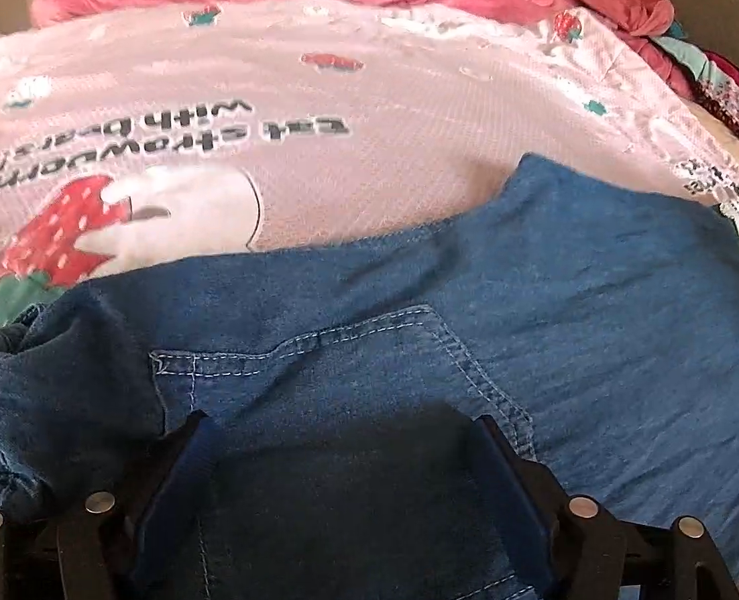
**Pixel (340, 255) from pixel (293, 589), distance?
(A) 6.5 inches (B) 2.8 inches (C) 4.3 inches (D) 1.8 inches**
(C) 4.3 inches

**Could you estimate how far pixel (593, 96) is from the camera?
(A) 16.2 inches (B) 8.3 inches**
(A) 16.2 inches

**Distance from camera to pixel (293, 589): does it exceed 1 inch?
(A) No (B) Yes**
(B) Yes

**the depth at pixel (236, 132)?
(A) 8.9 inches (B) 16.8 inches**
(A) 8.9 inches

**How distant is pixel (584, 210) from pixel (593, 96)?
(A) 6.2 inches (B) 13.4 inches**
(B) 13.4 inches

**Please tell me the depth of pixel (340, 255) as seen from the camera.
(A) 3.0 inches (B) 5.8 inches (C) 11.3 inches (D) 22.2 inches**
(B) 5.8 inches

